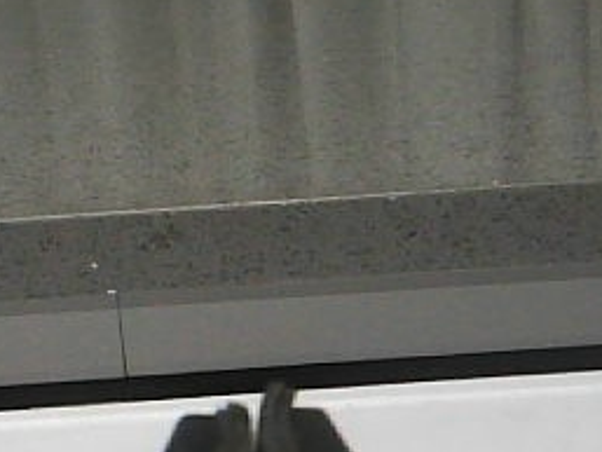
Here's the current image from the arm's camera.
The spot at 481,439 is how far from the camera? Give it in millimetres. 499 millimetres
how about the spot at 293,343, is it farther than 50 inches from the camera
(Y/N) N
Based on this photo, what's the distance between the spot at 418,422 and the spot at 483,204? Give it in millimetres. 101 millimetres
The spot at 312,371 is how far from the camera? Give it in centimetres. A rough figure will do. 56 centimetres
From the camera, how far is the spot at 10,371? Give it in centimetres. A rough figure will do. 54 centimetres
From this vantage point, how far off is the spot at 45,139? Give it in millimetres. 629 millimetres
